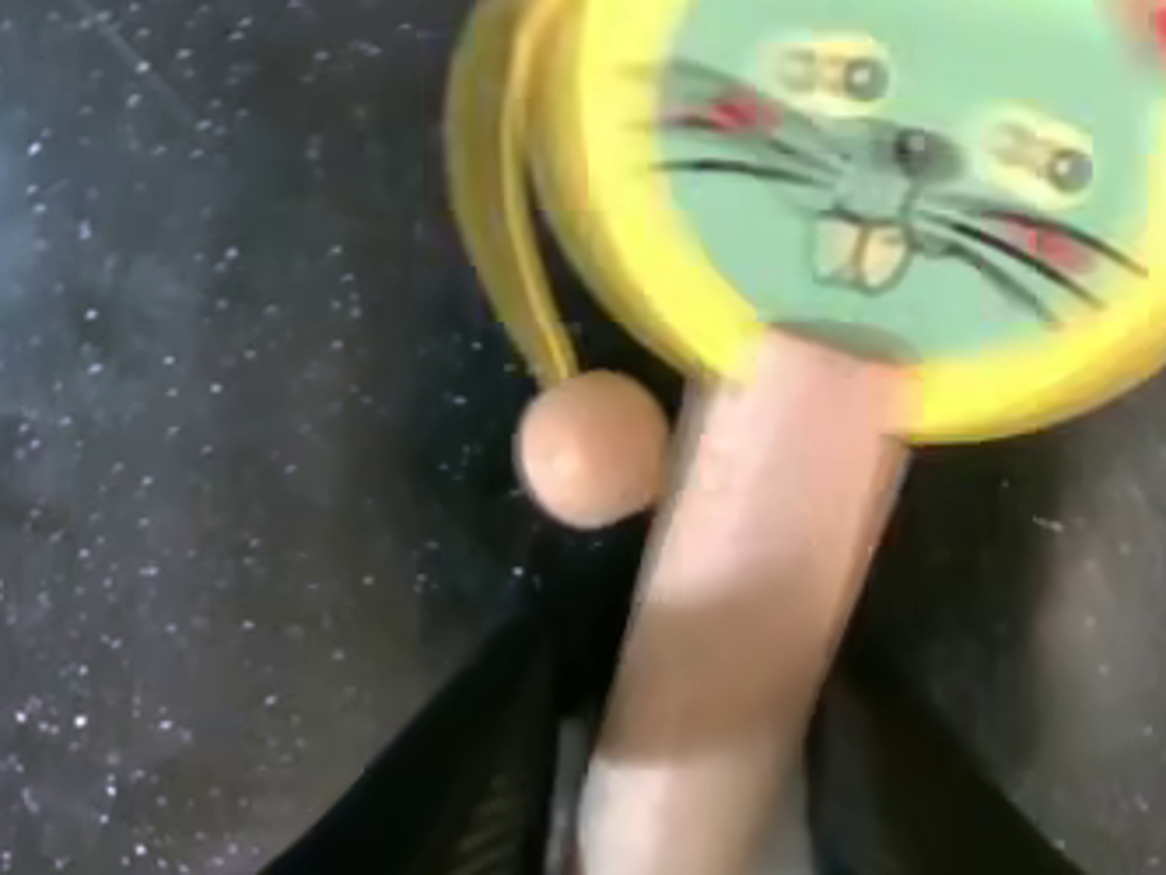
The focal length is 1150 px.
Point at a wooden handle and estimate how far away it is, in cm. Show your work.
Pixel: (775, 519)
Opposite edges: (637, 608), (827, 667)
Apparent size = √((827 − 637)² + (667 − 608)²) = 199 px
True size ≈ 1.3 cm
Distance = focal length × true size ÷ apparent size = 1150 × 1.3 ÷ 199 = 7.5 cm
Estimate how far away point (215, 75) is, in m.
0.085
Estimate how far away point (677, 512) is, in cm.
7.6
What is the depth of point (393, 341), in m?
0.090
